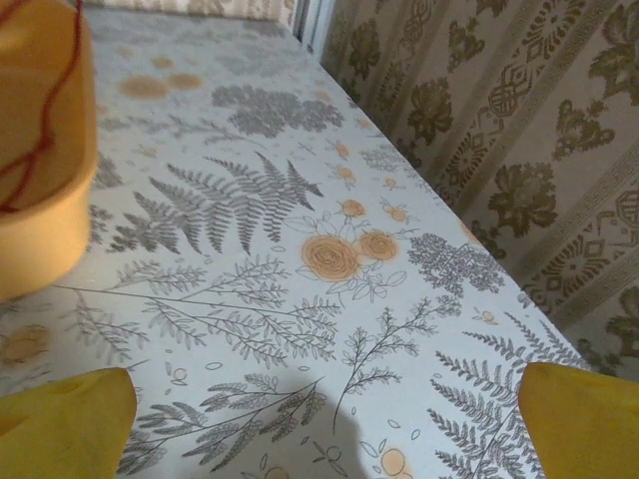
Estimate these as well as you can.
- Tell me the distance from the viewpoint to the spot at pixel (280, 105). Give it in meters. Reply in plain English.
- Measured from the camera, the spot at pixel (280, 105) is 0.386 meters away.
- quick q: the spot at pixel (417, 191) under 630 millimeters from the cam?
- Yes.
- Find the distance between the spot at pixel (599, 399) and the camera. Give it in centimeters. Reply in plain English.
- The camera sees the spot at pixel (599, 399) at a depth of 7.1 centimeters.
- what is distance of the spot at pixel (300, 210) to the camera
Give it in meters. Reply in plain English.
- Seen from the camera, the spot at pixel (300, 210) lies at a depth of 0.291 meters.
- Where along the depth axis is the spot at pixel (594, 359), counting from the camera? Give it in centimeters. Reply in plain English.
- The spot at pixel (594, 359) has a depth from the camera of 31.5 centimeters.
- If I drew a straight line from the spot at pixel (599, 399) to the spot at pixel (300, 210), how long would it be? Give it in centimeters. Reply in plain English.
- The spot at pixel (300, 210) lies at a distance from the spot at pixel (599, 399) of about 23.6 centimeters.
